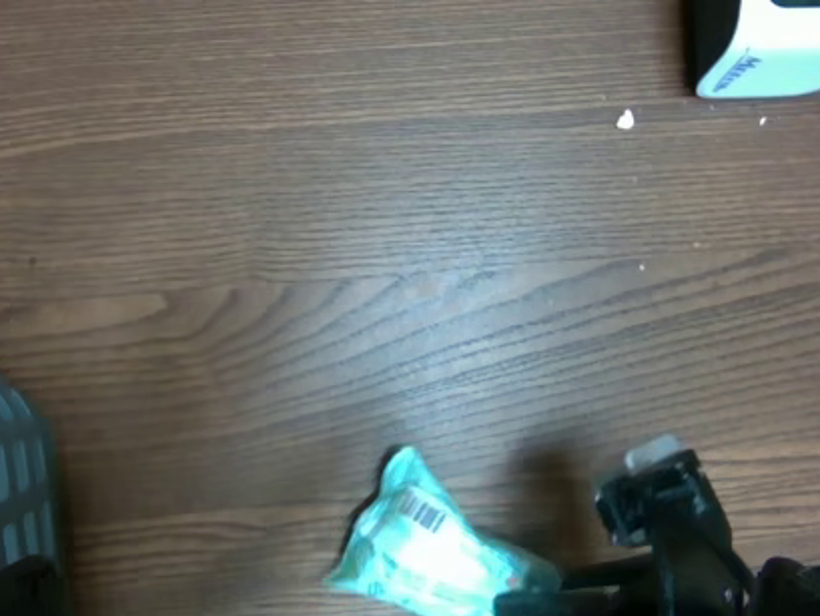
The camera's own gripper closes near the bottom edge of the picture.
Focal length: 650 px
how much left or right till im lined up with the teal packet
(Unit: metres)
0.012 meters to the right
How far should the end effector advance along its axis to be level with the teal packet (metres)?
about 0.196 meters
